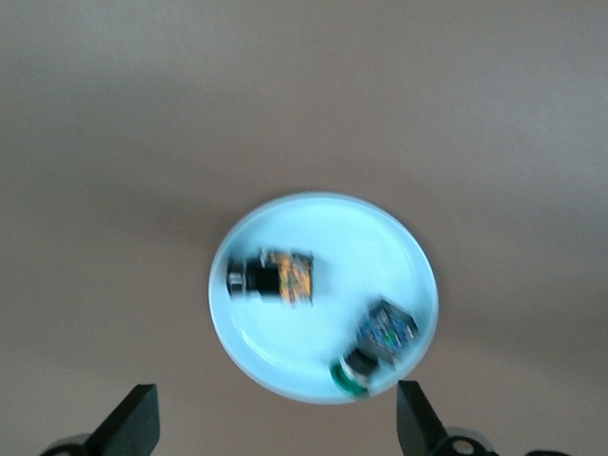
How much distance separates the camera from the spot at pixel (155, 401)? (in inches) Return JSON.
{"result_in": 5.9}
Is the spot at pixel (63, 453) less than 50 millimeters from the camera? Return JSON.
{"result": false}
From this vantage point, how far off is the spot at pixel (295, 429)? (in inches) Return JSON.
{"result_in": 15.2}
